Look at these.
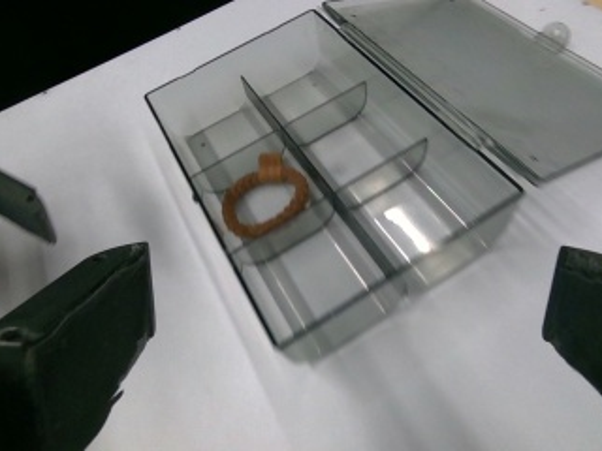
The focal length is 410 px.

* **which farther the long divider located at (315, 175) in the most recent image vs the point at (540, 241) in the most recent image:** long divider located at (315, 175) in the most recent image
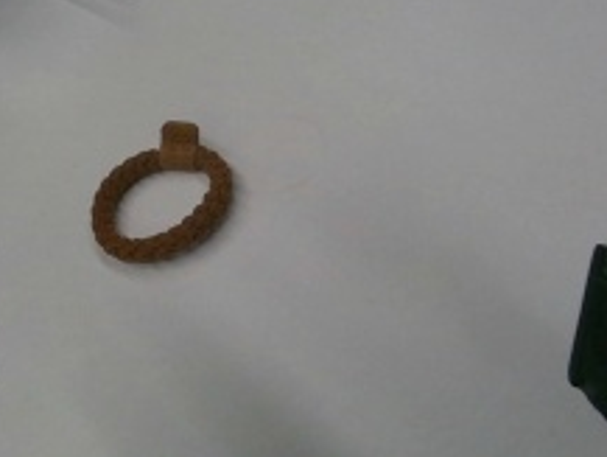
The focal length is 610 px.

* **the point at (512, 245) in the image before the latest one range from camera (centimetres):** 20.6
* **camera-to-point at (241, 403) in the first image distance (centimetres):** 19.4
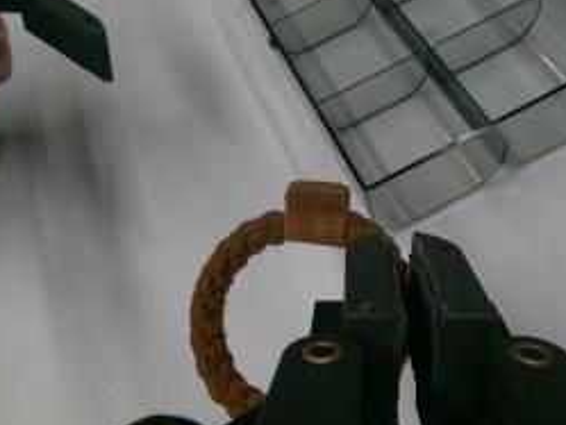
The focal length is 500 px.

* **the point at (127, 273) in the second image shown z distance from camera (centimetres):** 20.3
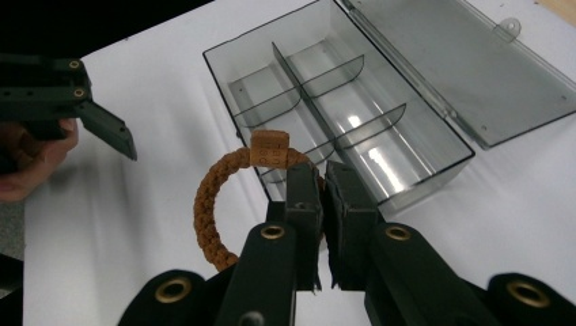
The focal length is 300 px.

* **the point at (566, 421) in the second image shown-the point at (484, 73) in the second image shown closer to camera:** point at (566, 421) in the second image shown
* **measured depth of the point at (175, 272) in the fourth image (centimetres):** 6.0
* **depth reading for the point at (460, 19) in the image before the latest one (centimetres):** 25.4
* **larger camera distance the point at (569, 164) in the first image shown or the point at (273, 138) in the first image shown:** point at (273, 138) in the first image shown
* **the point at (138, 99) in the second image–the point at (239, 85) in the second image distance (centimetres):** 4.6
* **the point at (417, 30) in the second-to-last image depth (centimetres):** 23.8
